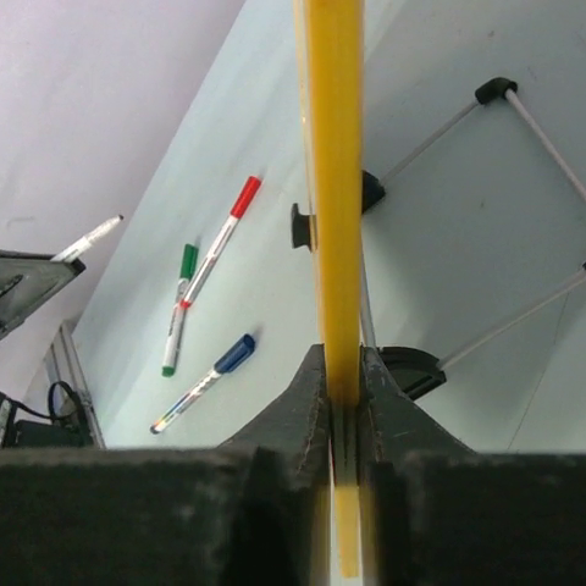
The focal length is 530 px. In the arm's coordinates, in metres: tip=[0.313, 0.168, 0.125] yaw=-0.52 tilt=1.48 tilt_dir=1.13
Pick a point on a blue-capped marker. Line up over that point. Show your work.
Blue-capped marker: pixel (242, 350)
Where the gripper would land: (537, 443)
Error right in the picture ≈ -0.212 m
Error up in the picture ≈ 0.113 m
Picture right, in the arm's axes = (cos(yaw), sin(yaw)) = (cos(-0.52), sin(-0.52)) = (0.868, -0.497)
Picture up, in the arm's axes = (-sin(yaw), cos(yaw)) = (0.497, 0.868)
Move = error right * picture right + error up * picture up = -0.212 * (0.868, -0.497) + 0.113 * (0.497, 0.868) = (-0.128, 0.203) m
Goal = tip + move = (0.313, 0.168) + (-0.128, 0.203) = (0.185, 0.371) m
Distance to move = sqrt((-0.128)^2 + 0.203^2) = 0.240 m
Lined up before moving (within 0.02 m)? 0.240 >= 0.02, so no
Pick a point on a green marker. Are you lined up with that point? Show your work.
Green marker: pixel (187, 267)
Where the gripper would land: (537, 443)
Error right in the picture ≈ -0.320 m
Error up in the picture ≈ 0.242 m
Picture right, in the arm's axes = (cos(yaw), sin(yaw)) = (cos(-0.52), sin(-0.52)) = (0.868, -0.497)
Picture up, in the arm's axes = (-sin(yaw), cos(yaw)) = (0.497, 0.868)
Move = error right * picture right + error up * picture up = -0.320 * (0.868, -0.497) + 0.242 * (0.497, 0.868) = (-0.157, 0.369) m
Goal = tip + move = (0.313, 0.168) + (-0.157, 0.369) = (0.156, 0.537) m
Distance to move = sqrt((-0.157)^2 + 0.369^2) = 0.401 m
Lined up (within 0.02 m)? 0.401 >= 0.02, so no
